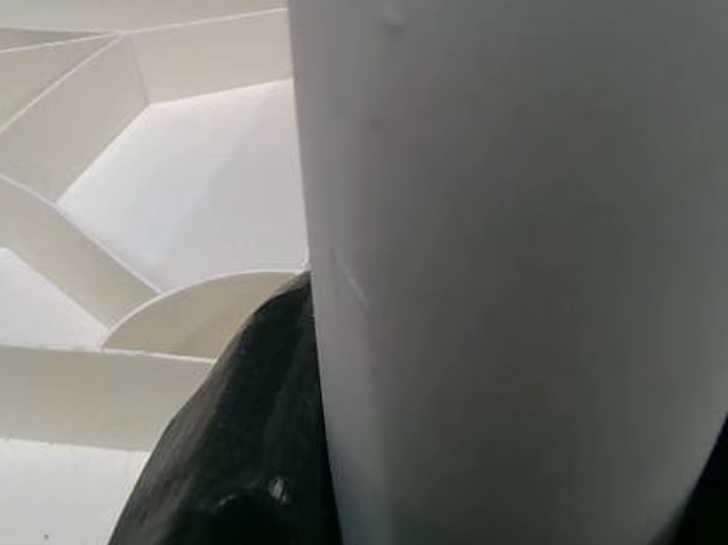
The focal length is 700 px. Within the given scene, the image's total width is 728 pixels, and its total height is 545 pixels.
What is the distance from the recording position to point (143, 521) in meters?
0.061

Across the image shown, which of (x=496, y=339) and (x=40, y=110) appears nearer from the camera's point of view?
(x=496, y=339)

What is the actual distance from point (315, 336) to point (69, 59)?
0.253 meters

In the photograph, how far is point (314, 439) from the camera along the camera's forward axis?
0.206 feet

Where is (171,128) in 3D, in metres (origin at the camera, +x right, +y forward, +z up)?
(-0.074, 0.270, 0.056)

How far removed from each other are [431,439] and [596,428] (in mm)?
13

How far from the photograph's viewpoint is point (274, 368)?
0.065m

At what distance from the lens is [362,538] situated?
6.6 cm

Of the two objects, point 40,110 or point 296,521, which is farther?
point 40,110

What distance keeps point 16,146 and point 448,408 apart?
22.8cm

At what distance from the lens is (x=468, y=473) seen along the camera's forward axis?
5.7cm

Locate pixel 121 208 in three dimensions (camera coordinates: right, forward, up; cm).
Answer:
(-7.9, 23.4, 2.1)

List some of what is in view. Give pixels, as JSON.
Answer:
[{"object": "leg", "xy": [598, 202]}]

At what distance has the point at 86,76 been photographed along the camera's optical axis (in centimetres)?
26.7

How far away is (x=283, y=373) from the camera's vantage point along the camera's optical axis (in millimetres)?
64

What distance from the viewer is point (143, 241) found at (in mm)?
221
